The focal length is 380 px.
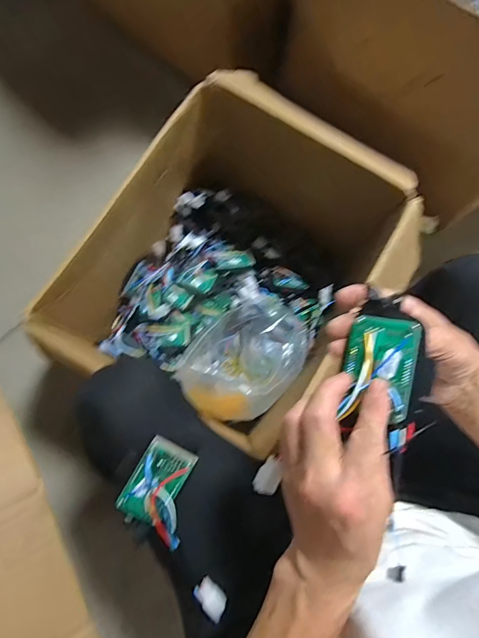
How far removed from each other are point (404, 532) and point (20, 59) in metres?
1.34

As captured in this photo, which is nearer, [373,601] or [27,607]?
[373,601]

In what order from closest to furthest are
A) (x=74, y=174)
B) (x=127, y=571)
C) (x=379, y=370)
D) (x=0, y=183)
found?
(x=379, y=370) → (x=127, y=571) → (x=0, y=183) → (x=74, y=174)

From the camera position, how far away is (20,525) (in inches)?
24.44

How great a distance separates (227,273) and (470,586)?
0.69 metres

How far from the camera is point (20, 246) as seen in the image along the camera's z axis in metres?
1.06

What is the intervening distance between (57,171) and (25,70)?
0.852 ft

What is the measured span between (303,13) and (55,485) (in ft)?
3.40

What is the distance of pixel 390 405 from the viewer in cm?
28.3

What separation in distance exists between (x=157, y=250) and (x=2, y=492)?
53.2 cm

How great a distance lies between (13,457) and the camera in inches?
25.84

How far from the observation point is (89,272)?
0.68 metres

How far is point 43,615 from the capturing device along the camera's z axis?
1.870ft

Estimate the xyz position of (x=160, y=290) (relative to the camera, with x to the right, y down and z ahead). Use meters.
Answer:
(-0.172, -0.061, 0.833)

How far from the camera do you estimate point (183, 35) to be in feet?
3.55

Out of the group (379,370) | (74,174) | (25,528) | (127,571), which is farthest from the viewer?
(74,174)

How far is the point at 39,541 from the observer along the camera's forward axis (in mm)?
626

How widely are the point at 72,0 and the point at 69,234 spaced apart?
2.013 ft

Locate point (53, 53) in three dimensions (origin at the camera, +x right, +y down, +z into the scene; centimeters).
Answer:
(-50.5, -71.9, 103.7)

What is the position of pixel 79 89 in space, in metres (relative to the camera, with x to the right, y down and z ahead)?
(-0.441, -0.632, 1.056)

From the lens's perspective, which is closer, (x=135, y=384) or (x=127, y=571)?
(x=135, y=384)

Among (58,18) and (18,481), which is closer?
(18,481)

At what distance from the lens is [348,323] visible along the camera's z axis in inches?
12.62
